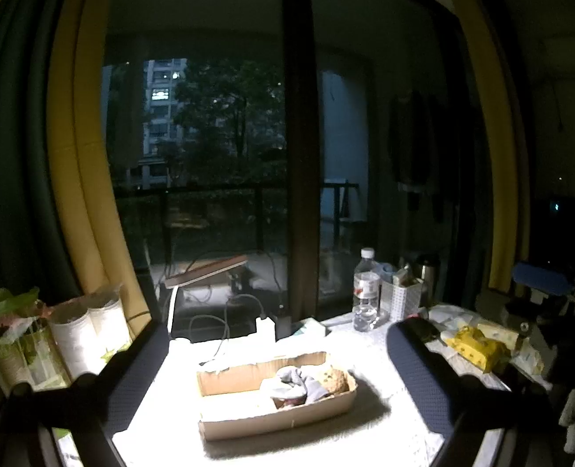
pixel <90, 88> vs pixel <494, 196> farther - Pixel <494, 196>.
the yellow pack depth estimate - 46 centimetres.
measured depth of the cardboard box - 34 centimetres.
